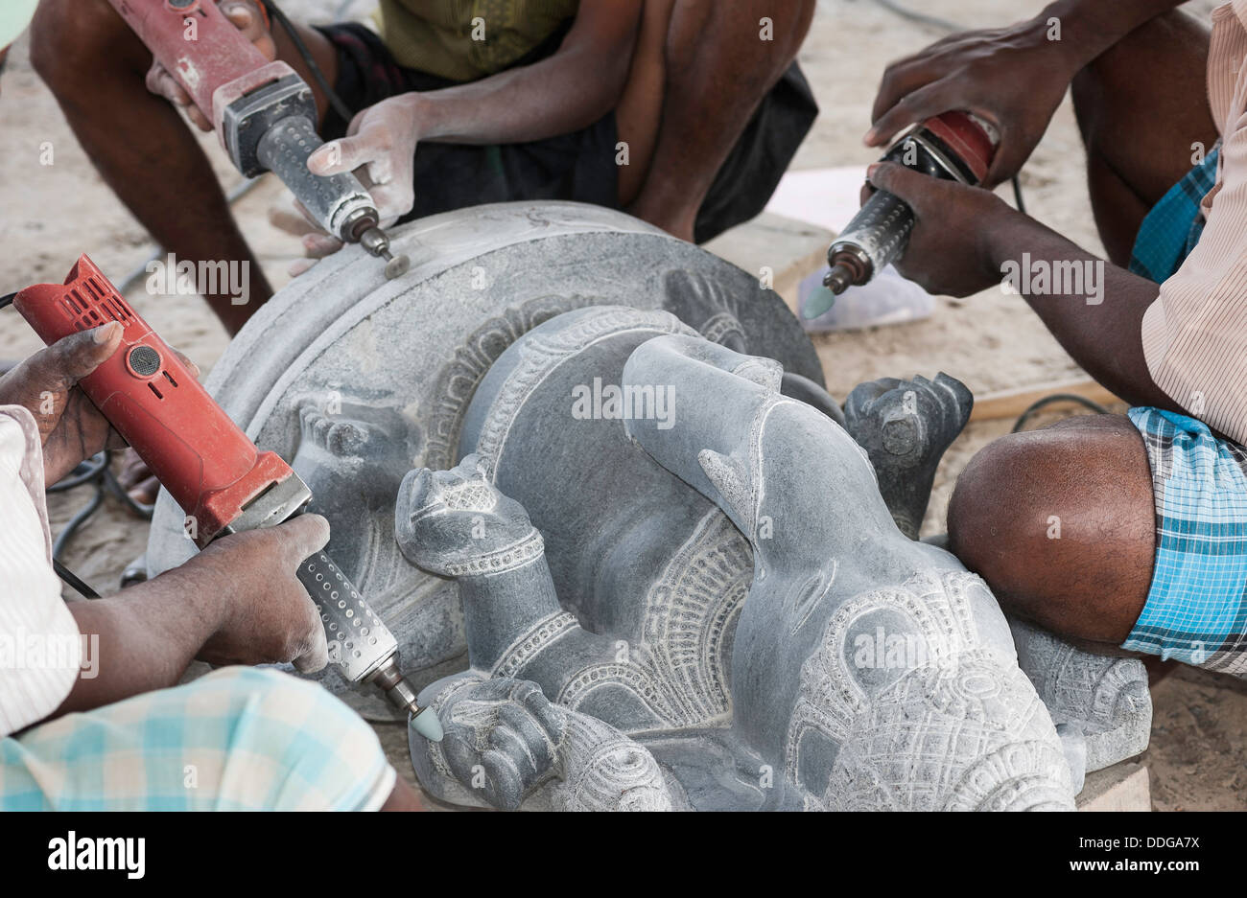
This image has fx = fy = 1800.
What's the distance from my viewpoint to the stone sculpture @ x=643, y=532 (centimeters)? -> 128 centimeters.
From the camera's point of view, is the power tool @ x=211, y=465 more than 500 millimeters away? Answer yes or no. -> Yes.
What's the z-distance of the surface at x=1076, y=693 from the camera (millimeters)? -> 1229 millimeters.
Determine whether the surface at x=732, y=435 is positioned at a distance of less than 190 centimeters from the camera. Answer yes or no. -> Yes.
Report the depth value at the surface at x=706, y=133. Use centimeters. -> 171 centimeters.
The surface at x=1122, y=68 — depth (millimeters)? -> 1606 millimeters.
